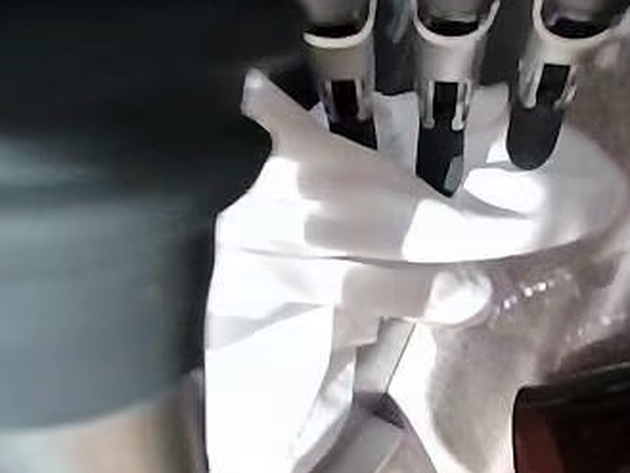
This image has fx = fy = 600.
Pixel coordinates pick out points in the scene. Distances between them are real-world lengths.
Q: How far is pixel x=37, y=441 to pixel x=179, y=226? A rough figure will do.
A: 0.03 m.
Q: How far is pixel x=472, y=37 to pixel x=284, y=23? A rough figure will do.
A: 0.09 m.
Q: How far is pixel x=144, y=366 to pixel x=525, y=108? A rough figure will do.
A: 0.12 m.
